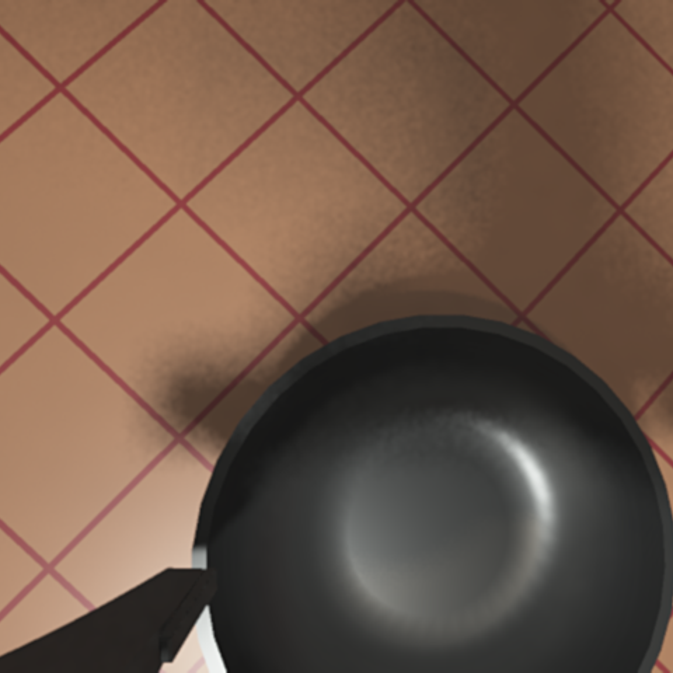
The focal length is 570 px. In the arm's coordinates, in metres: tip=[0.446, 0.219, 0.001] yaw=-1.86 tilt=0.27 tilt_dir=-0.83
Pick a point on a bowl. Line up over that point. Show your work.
Bowl: at (436, 513)
Spot straight below the gripper: (431, 530)
Error right in the image ≈ 0.001 m
Error up in the image ≈ 0.004 m
Image right, in the arm's axes = (cos(yaw), sin(yaw)) = (cos(-1.86), sin(-1.86)) = (-0.285, -0.958)
Image up, in the arm's axes = (-sin(yaw), cos(yaw)) = (0.958, -0.285)
Move = error right * image right + error up * image up = 0.001 * (-0.285, -0.958) + 0.004 * (0.958, -0.285) = (0.004, -0.002) m
Target = tip + move = (0.446, 0.219) + (0.004, -0.002) = (0.450, 0.217) m
Length of the move = sqrt(0.004^2 + (-0.002)^2) = 0.004 m
Lined up before the move (within 0.02 m)? 0.004 < 0.02, so yes
